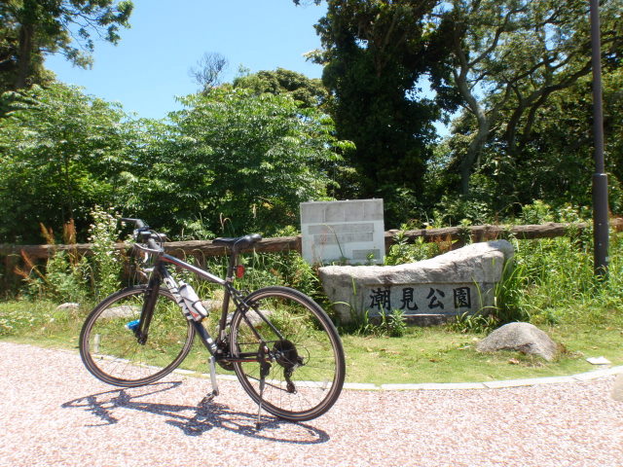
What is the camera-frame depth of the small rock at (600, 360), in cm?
444.5
